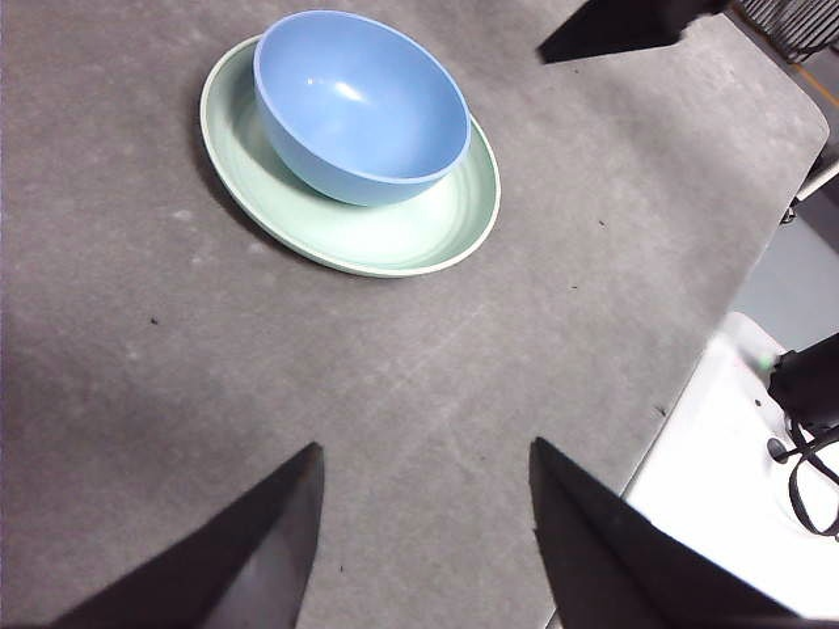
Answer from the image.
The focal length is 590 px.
1. How far is the blue bowl @ (362, 112) displaced sideways from the gripper fingers (cm)? Answer in JSON. Use signs: + is right.
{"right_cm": -4.8}
2. how far is the green plate @ (421, 235) away from the gripper tips
I need it in cm. Answer in JSON.
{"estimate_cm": 28.8}
3. you need to point at the blue bowl @ (362, 112) - up or down in your camera picture? Answer in JSON.
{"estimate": "up"}
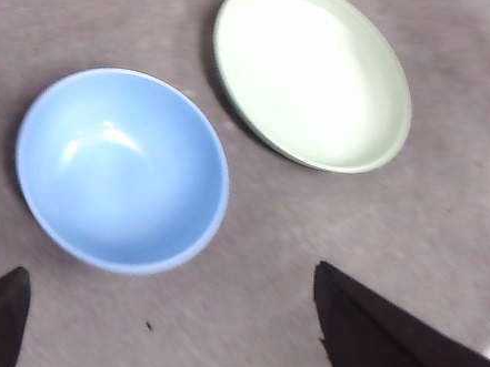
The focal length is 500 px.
4. How far is the blue bowl @ (122, 165) displaced sideways from the gripper fingers (cm)? Answer in JSON. Positive means right.
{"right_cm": -3.8}
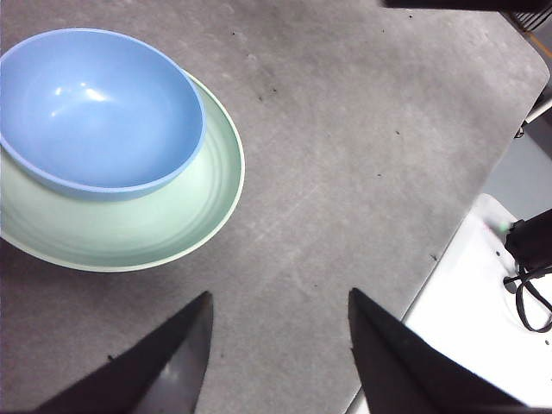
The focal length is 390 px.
5. How far is the blue bowl @ (102, 116) displaced sideways from the gripper fingers (cm)? Answer in JSON. Count right as positive.
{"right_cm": -14.0}
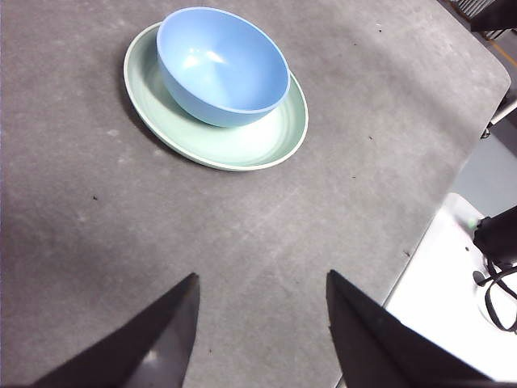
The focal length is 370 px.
6. How far is the blue bowl @ (223, 69) displaced sideways from the gripper fingers (cm)? Answer in JSON. Count right as positive.
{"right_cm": -4.8}
